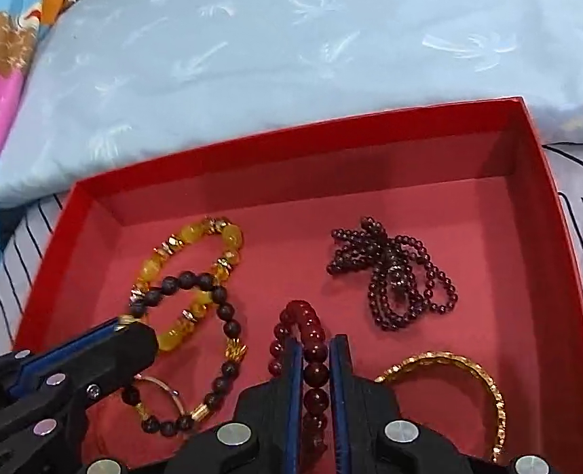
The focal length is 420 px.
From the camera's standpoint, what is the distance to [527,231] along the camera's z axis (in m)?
0.152

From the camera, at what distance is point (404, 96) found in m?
0.188

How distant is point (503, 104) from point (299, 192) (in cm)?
10.6

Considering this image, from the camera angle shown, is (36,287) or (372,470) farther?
(36,287)

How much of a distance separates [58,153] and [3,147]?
0.448 ft

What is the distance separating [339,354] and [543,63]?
17.2 centimetres

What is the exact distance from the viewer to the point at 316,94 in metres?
0.208

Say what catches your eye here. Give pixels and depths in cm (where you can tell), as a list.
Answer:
- dark red bead necklace [391,272]
- dark red bead bracelet [303,333]
- amber bracelet [195,233]
- red tray [577,333]: 9.8 cm
- gold bangle [455,376]

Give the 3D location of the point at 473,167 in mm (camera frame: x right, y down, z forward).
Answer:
(83, -32, 178)

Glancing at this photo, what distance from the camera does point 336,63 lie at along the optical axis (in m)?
0.217

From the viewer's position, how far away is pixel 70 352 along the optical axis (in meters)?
0.133

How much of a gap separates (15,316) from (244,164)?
8.59 inches

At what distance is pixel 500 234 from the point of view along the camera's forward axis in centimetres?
16.6

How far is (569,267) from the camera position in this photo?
0.105 meters

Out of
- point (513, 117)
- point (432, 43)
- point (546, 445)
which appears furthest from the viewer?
point (432, 43)

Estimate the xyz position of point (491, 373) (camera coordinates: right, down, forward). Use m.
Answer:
(0.074, 0.051, 0.139)

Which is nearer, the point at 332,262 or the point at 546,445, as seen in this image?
the point at 546,445

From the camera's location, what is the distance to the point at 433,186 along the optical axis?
0.190m
